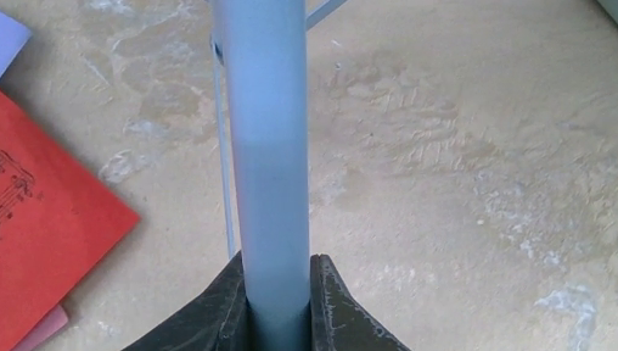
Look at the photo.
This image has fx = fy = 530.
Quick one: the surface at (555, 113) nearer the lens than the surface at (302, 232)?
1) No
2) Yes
1) No
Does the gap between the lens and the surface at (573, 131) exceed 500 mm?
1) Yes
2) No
2) No
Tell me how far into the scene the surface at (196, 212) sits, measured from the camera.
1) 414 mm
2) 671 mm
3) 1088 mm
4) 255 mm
4) 255 mm
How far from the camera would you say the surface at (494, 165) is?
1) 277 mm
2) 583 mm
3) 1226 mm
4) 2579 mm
1) 277 mm
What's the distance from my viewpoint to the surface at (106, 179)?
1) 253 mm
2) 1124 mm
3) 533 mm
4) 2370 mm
1) 253 mm
